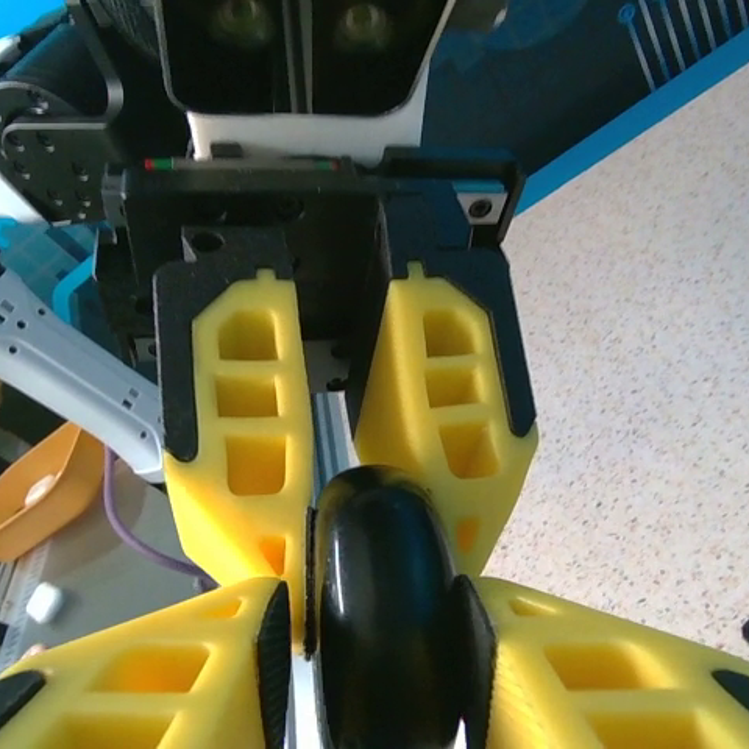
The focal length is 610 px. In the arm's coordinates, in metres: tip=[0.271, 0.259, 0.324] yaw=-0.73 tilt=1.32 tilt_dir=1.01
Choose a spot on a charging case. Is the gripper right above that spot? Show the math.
Charging case: at (384, 546)
Going straight down, the gripper lands at: (371, 607)
Gap right in the picture ≈ 0.009 m
Gap up in the picture ≈ 0.002 m
Picture right, in the arm's axes = (cos(yaw), sin(yaw)) = (cos(-0.73), sin(-0.73)) = (0.745, -0.667)
Picture up, in the arm's axes = (-sin(yaw), cos(yaw)) = (0.667, 0.745)
Move = gap right × picture right + gap up × picture up = 0.009 × (0.745, -0.667) + 0.002 × (0.667, 0.745) = (0.008, -0.005) m
Target = tip + move = (0.271, 0.259) + (0.008, -0.005) = (0.279, 0.254) m
Length of the move = √(0.008² + (-0.005)²) = 0.009 m
Lined up (within 0.02 m)? 0.009 < 0.02, so yes
